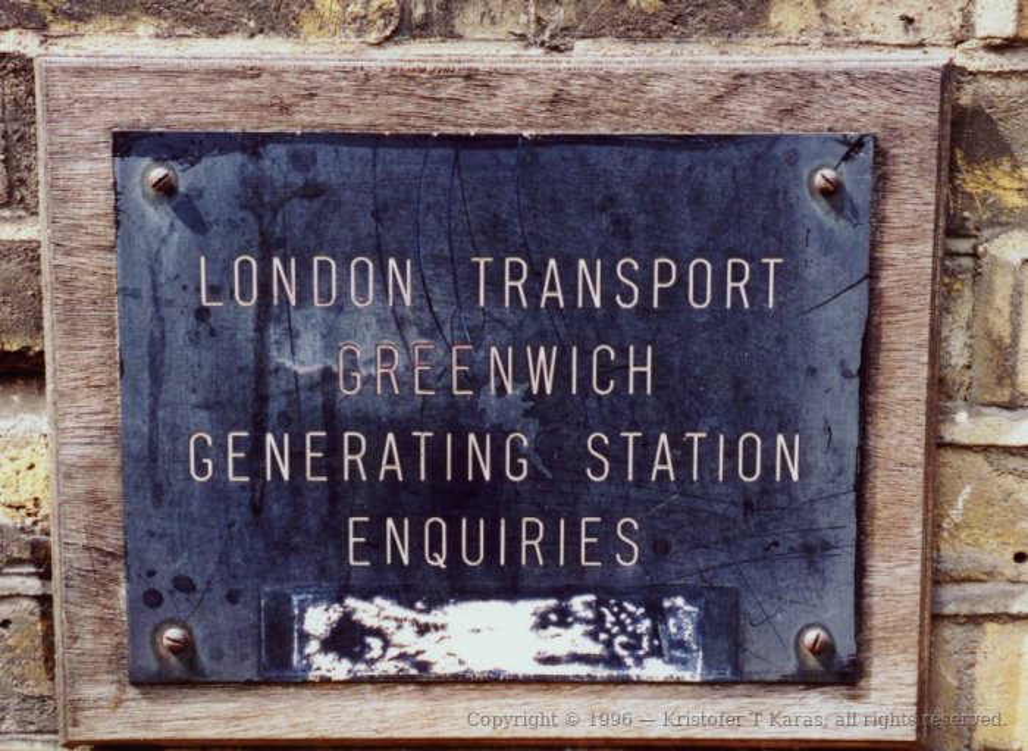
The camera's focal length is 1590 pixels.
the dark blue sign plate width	303 mm
